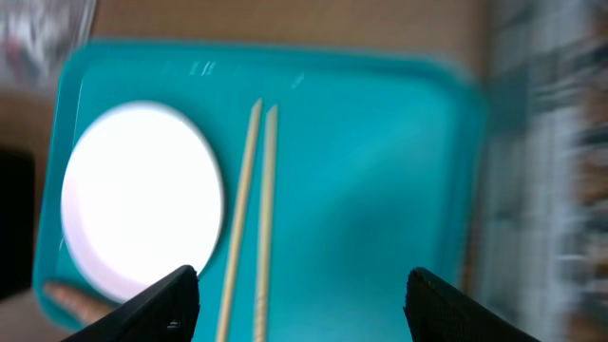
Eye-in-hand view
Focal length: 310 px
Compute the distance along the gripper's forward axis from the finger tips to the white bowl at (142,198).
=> about 0.200 meters
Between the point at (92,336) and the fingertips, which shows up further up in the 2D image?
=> the fingertips
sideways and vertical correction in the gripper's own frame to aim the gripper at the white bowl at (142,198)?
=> left: 0.163 meters / down: 0.085 meters
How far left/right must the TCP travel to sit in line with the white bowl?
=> left: 0.163 meters
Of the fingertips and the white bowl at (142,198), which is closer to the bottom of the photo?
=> the fingertips
